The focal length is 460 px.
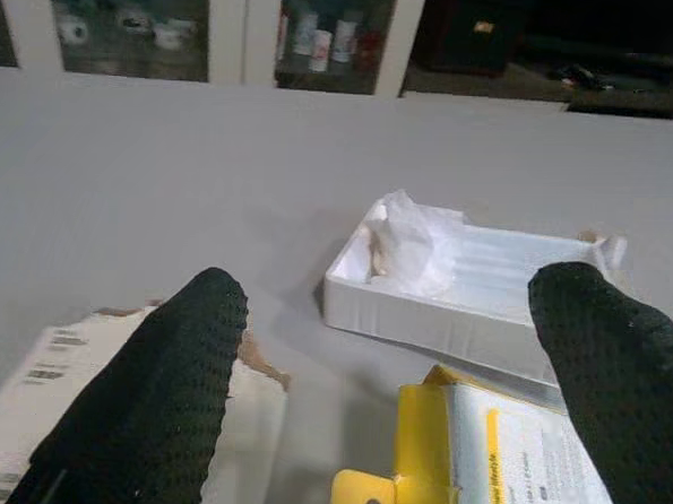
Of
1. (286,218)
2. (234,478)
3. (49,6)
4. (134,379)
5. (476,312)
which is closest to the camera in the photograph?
(134,379)

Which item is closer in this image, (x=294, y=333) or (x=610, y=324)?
(x=610, y=324)

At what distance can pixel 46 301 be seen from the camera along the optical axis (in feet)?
0.728

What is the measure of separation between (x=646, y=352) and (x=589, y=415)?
1.8 centimetres

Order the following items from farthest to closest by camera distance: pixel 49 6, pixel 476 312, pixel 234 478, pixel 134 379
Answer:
pixel 49 6, pixel 476 312, pixel 234 478, pixel 134 379

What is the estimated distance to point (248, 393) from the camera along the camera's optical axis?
0.175m

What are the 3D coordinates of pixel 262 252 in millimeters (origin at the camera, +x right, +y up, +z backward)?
(-45, 0, -284)

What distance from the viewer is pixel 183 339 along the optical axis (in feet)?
0.236

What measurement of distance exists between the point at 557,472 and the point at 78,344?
0.599 feet

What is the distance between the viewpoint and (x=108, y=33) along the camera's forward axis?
0.811 meters

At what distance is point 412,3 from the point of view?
910 mm

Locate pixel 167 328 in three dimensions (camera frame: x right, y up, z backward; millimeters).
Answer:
(-27, -12, -74)

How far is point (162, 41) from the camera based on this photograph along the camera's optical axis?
841 millimetres

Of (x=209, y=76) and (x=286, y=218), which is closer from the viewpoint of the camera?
(x=286, y=218)

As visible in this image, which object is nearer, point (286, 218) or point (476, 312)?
point (476, 312)

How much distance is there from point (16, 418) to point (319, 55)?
3.052 ft

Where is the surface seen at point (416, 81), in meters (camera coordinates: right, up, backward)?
(0.184, 0.391, -1.038)

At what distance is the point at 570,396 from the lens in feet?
0.276

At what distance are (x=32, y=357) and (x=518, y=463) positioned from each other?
0.616 ft

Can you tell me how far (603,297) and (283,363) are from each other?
0.168 m

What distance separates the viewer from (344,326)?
24.6 cm

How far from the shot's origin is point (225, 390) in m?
0.087

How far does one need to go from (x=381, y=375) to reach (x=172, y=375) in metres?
0.174
